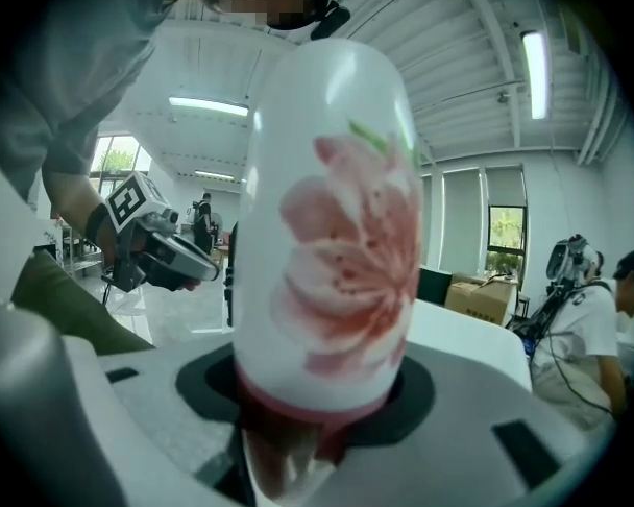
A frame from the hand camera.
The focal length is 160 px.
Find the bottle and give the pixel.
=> column 331, row 237
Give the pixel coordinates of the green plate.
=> can't see any green plate
